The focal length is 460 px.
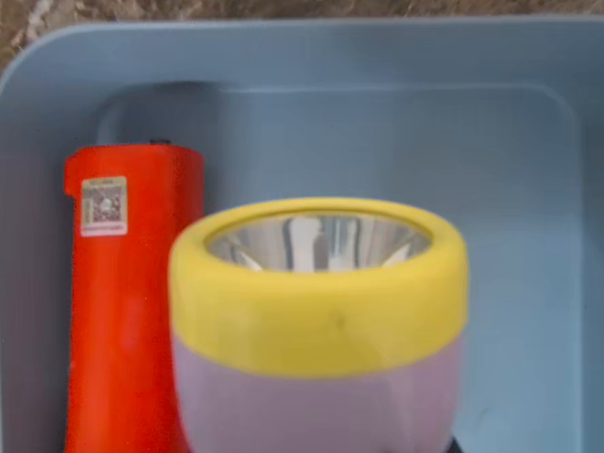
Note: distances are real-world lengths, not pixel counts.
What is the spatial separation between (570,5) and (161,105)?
148mm

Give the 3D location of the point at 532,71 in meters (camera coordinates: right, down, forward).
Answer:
(0.077, -0.048, 0.143)

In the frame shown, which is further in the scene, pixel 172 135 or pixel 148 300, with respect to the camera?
pixel 172 135

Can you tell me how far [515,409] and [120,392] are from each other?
0.130 meters

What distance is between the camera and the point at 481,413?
0.541 feet

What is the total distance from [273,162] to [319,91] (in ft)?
0.091

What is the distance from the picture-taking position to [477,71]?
0.480 feet

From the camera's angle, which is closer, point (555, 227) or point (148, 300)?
point (148, 300)

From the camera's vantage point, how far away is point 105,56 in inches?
5.17

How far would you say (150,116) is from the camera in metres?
0.159

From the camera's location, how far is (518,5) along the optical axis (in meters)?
0.152

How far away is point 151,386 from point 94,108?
0.087m

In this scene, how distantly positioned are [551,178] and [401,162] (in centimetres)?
5.3

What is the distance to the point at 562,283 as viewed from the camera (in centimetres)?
15.9

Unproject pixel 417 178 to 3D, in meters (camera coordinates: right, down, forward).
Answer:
(0.041, -0.016, 0.157)

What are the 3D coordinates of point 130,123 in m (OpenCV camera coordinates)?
(-0.059, -0.034, 0.160)

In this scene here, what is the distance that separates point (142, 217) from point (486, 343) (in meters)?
0.121

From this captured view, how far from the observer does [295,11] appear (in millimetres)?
156

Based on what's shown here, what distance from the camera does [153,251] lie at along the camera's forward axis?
133 mm

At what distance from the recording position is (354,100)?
15.6 centimetres
